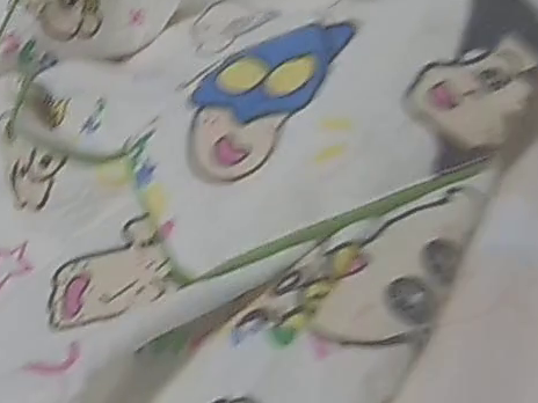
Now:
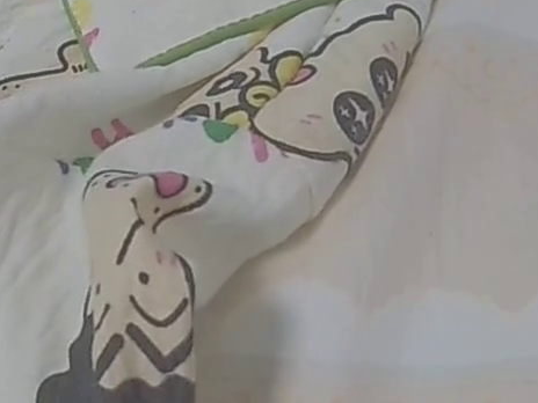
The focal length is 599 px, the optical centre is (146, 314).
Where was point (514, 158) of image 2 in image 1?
out of view
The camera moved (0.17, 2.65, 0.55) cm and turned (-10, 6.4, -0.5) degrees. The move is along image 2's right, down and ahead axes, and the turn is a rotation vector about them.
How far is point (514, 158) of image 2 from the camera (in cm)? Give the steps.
In image 1: out of view, so can't triangulate
Depth ≈ 10.3 cm
